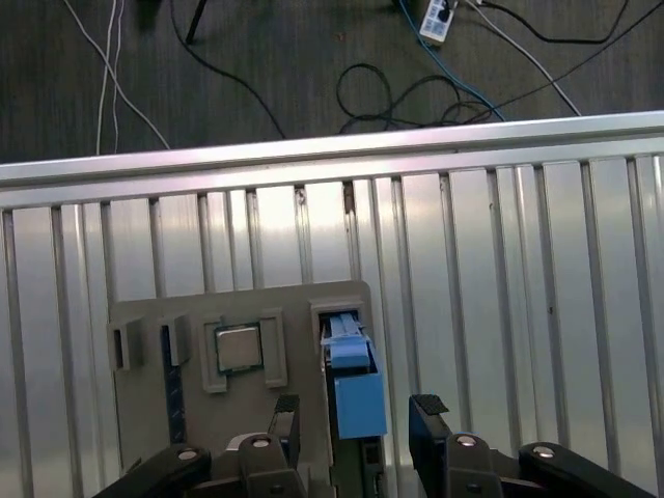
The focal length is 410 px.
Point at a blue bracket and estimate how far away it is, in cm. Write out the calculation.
Location: (354, 368)
Opposite edges: (333, 379), (380, 370)
Span in pixels = √((380 - 333)² + (379 - 370)²) = 48 px
Real span ≈ 2.1 cm
Distance from the camera = focal length · real span / span in pixels = 410 · 2.1 / 48 = 17.9 cm
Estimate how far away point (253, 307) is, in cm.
32.6
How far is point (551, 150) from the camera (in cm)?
34.0
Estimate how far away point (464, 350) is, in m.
0.339
